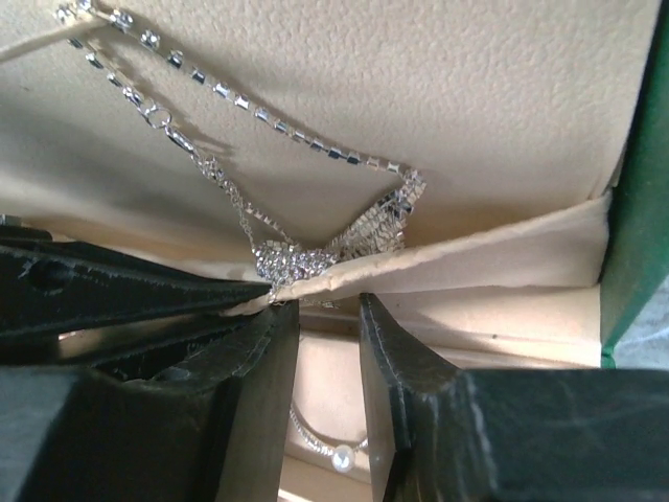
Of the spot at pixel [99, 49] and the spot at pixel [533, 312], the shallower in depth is the spot at pixel [99, 49].
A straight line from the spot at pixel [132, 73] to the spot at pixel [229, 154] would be 1 inch long.
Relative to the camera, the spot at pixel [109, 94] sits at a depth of 3 inches.
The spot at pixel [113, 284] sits 4 inches from the camera.
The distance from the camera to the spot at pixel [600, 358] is 5 inches.
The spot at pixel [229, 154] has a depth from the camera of 4 inches.
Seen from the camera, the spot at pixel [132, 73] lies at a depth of 3 inches.
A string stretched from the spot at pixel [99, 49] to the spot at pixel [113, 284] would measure 2 inches.
